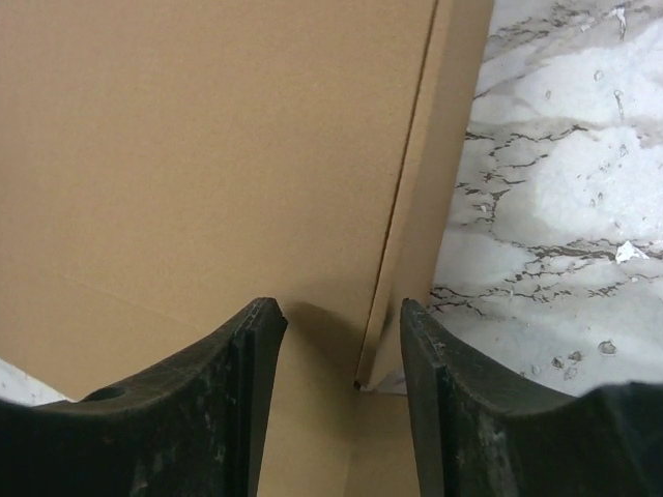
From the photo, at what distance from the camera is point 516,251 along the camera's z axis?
0.18 meters

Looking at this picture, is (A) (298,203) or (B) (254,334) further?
(A) (298,203)

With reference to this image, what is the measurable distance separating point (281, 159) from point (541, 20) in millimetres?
122

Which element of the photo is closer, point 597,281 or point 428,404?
point 428,404

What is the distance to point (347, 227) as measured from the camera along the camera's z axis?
14.6 centimetres

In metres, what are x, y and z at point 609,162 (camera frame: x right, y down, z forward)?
(0.107, -0.033, 0.167)

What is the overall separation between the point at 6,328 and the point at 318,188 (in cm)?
19.3

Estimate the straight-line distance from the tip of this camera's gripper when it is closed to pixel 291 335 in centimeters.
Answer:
2.1

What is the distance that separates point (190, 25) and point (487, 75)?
0.12 metres

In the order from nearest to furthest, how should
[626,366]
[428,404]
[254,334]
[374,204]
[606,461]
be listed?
[606,461] < [428,404] < [254,334] < [374,204] < [626,366]

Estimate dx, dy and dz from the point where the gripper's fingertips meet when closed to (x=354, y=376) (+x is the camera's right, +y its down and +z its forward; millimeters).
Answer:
(5, 22, -3)

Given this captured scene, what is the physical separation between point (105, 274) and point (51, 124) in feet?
0.25

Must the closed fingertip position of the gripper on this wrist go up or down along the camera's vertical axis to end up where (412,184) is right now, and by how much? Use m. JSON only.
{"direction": "up", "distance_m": 0.039}

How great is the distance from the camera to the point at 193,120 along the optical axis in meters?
0.17

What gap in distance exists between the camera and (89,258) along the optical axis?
20.3 cm

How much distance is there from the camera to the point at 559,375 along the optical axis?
17.5cm

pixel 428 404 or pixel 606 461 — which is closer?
pixel 606 461

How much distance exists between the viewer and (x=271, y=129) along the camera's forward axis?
158mm

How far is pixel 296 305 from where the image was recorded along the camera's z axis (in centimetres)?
15.5

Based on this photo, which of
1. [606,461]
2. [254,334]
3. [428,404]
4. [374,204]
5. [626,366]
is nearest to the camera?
[606,461]

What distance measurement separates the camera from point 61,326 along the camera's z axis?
21.5cm

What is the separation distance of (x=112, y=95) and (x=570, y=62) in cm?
18.8

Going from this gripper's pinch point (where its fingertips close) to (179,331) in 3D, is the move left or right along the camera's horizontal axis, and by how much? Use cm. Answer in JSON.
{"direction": "left", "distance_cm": 6.2}

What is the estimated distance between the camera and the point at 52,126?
0.21m

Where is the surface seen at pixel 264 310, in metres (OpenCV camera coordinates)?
(-0.019, 0.018, 0.132)

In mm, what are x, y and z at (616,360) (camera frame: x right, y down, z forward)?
(110, 43, 166)

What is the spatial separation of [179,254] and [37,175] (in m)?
0.10
